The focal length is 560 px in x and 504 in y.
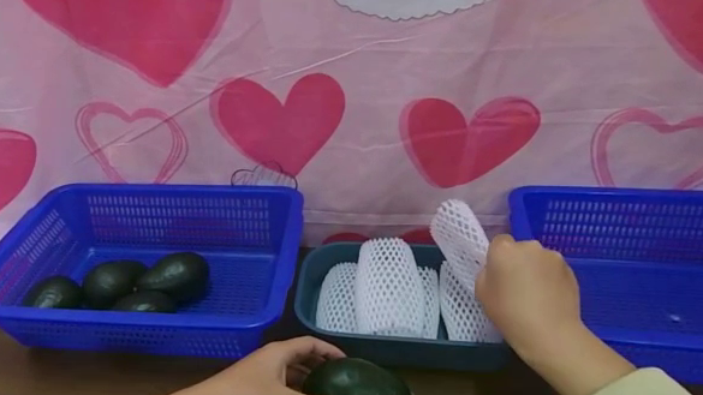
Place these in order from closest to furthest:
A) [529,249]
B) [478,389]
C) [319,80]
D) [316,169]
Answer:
1. [529,249]
2. [478,389]
3. [319,80]
4. [316,169]

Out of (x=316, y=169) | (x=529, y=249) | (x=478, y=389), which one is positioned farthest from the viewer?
(x=316, y=169)

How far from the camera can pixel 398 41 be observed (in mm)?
595

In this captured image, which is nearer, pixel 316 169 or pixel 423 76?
pixel 423 76

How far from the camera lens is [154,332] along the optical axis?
1.812 ft

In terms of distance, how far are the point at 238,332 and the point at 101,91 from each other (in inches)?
14.53

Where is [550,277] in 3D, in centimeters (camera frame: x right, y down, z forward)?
(15.5, 7.1, 45.8)

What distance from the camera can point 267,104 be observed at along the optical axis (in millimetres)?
643

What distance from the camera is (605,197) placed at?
70.2 centimetres

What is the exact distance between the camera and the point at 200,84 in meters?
0.633

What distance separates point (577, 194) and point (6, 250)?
26.52 inches

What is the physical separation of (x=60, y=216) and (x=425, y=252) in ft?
1.580

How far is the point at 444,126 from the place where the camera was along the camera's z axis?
657mm

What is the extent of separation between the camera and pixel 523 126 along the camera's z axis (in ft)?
2.173

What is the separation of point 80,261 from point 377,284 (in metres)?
0.415

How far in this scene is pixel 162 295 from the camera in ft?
2.038

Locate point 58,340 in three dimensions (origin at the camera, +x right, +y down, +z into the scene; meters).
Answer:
(-0.317, 0.172, 0.566)

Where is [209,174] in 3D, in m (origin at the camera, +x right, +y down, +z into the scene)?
(-0.187, -0.034, 0.718)

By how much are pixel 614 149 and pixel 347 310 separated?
1.208 feet

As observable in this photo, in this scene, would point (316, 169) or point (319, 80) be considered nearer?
point (319, 80)

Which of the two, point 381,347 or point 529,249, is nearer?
point 529,249

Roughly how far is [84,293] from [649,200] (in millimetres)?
666

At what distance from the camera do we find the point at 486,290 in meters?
0.485
